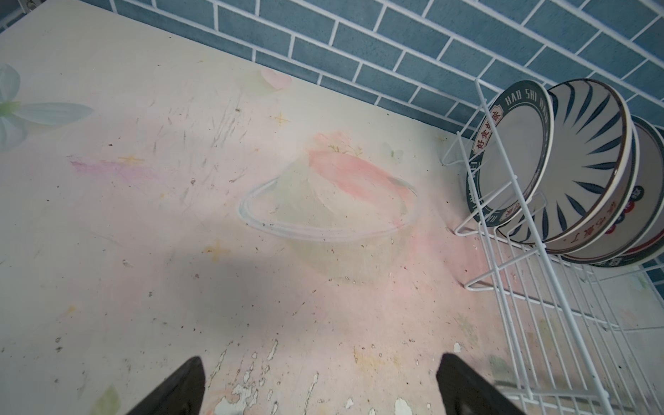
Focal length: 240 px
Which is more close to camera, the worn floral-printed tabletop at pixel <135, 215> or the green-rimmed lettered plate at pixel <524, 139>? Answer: the worn floral-printed tabletop
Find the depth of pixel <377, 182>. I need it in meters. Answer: 0.377 meters
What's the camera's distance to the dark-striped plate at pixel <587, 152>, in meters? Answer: 0.321 meters
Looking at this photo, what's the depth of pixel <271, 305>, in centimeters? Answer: 22.9 centimeters
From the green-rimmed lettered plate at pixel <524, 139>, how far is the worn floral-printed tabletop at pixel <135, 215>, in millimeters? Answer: 454 millimeters
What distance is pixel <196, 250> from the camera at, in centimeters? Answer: 23.1 centimeters
